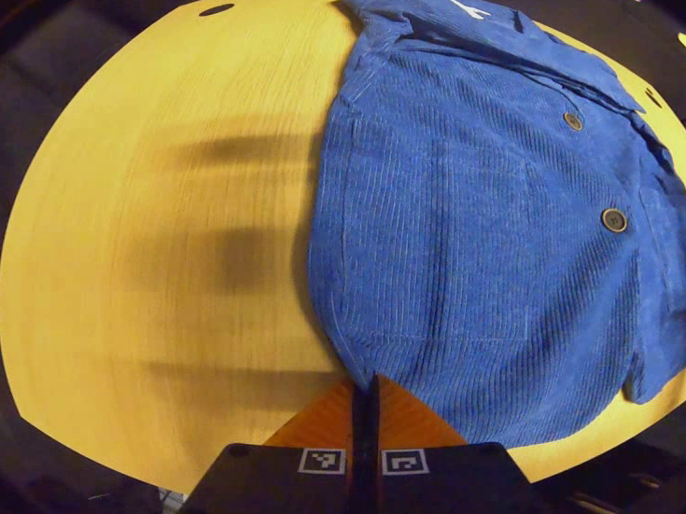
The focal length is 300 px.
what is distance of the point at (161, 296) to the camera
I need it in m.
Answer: Around 0.165 meters
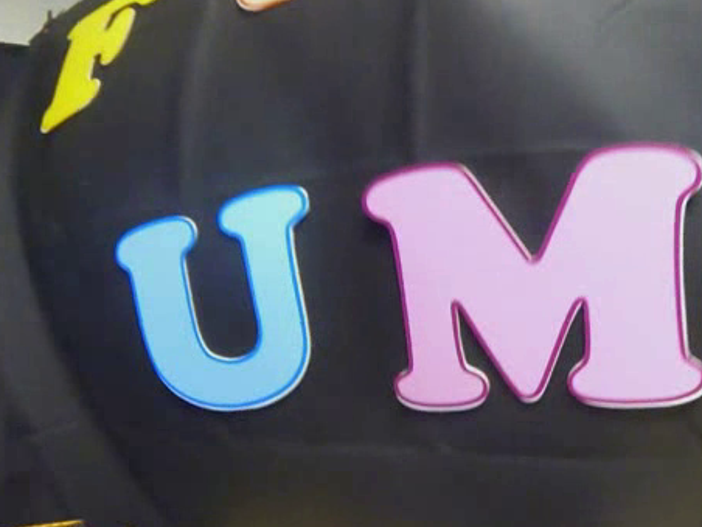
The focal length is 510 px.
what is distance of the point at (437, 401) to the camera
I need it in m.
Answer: Around 0.379 meters
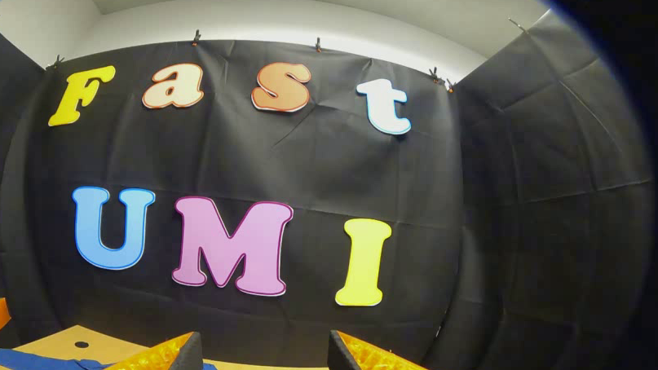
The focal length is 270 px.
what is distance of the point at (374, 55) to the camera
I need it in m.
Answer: Around 1.076 meters
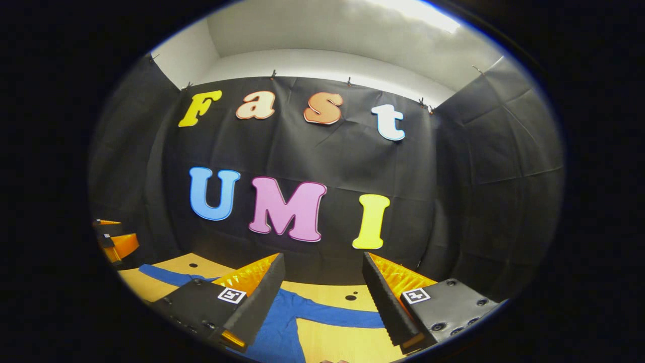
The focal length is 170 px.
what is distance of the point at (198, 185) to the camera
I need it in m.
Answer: Around 0.696 meters
